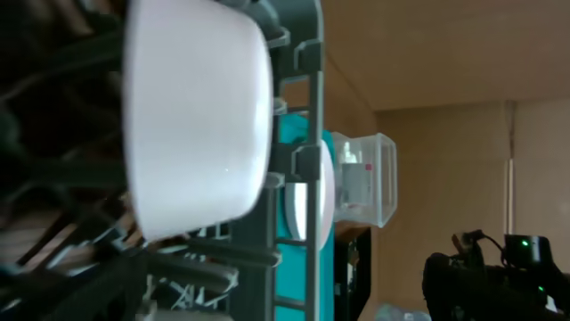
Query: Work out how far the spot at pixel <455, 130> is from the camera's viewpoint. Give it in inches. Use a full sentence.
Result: The estimated depth of the spot at pixel <455, 130> from the camera is 42.9 in.
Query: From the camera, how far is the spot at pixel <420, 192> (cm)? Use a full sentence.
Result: Relative to the camera, the spot at pixel <420, 192> sits at a depth of 113.8 cm.
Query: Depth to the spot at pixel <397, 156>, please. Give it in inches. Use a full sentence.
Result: From where the picture was taken, the spot at pixel <397, 156> is about 46.5 in away.
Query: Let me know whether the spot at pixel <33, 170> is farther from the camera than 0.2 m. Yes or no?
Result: no
